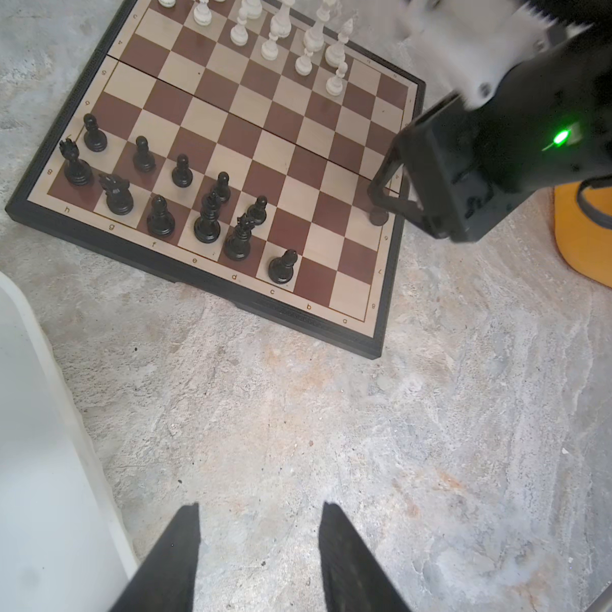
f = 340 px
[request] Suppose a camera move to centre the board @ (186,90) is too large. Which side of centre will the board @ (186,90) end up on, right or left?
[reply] right
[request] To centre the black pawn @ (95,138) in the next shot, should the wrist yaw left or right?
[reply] left
